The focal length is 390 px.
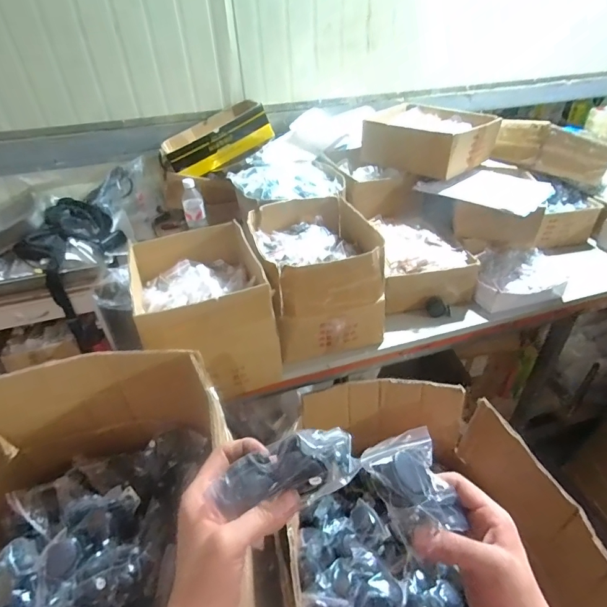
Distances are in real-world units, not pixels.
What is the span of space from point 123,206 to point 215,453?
1.33m

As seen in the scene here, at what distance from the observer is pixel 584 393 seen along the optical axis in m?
1.49

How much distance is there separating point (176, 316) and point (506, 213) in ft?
2.69

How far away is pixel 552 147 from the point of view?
1.19 meters

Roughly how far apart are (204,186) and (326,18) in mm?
779

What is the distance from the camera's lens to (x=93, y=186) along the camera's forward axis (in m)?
1.42

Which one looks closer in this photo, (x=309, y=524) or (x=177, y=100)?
(x=309, y=524)

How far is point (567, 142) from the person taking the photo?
1.18 m

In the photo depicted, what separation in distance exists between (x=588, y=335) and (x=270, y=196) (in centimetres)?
131.4

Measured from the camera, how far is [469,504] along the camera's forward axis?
1.178ft

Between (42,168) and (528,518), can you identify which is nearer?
(528,518)

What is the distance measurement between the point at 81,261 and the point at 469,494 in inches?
51.57

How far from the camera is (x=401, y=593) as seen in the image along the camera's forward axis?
742 millimetres

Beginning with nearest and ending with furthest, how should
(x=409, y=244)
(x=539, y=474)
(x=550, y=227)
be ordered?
(x=539, y=474)
(x=409, y=244)
(x=550, y=227)

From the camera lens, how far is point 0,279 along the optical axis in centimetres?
121.9

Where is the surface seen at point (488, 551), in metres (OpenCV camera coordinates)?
(0.150, 0.201, 0.316)

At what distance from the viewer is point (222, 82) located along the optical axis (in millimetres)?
1372

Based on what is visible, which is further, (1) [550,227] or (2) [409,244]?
(1) [550,227]

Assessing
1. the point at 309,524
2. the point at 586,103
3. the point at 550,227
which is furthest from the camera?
the point at 586,103

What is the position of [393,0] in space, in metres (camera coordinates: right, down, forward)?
(0.329, -1.103, 1.426)

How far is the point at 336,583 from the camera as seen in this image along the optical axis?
758 millimetres

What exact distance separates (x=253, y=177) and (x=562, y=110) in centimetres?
215.1

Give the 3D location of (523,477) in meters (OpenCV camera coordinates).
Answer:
(0.387, 0.306, 0.688)
